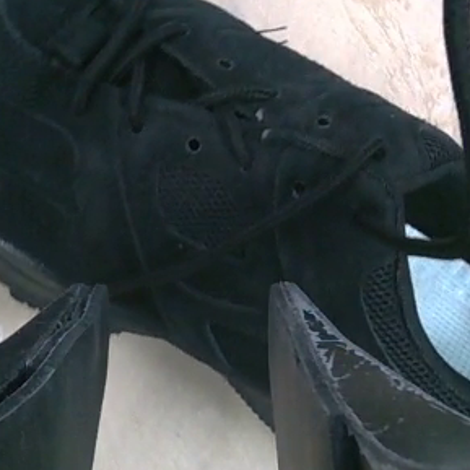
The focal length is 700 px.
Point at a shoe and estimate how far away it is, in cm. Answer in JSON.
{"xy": [114, 145], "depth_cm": 17.3}
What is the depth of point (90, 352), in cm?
12.5
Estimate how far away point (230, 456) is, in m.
0.25
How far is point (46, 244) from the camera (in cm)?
18.4
